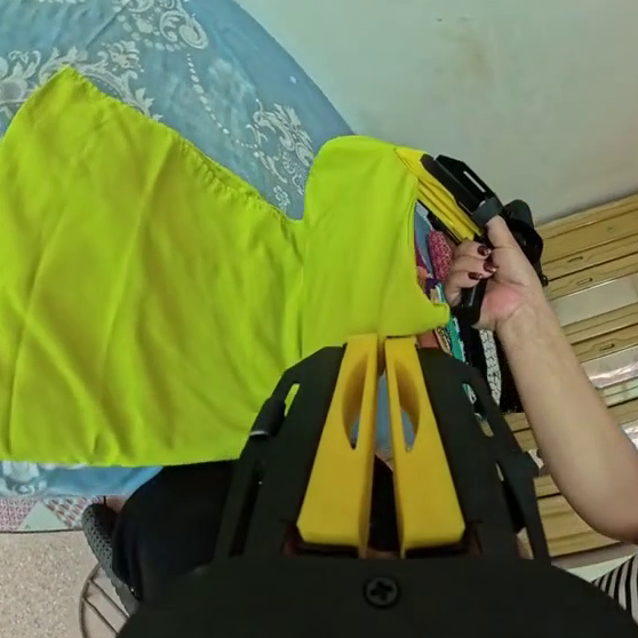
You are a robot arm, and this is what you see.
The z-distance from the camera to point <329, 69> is 1.4 m.
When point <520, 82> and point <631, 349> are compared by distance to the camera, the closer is point <520, 82>.
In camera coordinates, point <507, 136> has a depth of 1.7 m.
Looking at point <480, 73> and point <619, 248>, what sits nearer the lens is point <480, 73>.
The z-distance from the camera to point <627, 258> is 2.0 m.
